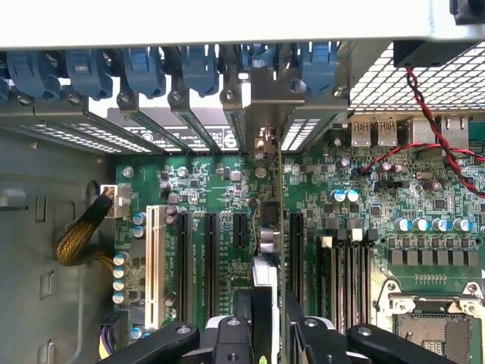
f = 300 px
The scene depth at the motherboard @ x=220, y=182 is twenty-two centimetres.
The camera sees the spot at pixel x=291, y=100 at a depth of eleven centimetres.
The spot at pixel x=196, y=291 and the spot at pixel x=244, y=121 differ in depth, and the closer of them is the spot at pixel x=244, y=121.
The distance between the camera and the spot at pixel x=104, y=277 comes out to twenty-two centimetres.
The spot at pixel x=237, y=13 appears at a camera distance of seven centimetres.
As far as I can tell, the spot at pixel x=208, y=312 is twenty-two centimetres from the camera.
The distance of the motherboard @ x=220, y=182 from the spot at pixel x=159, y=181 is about five centimetres.
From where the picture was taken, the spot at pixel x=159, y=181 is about twenty-two centimetres away.
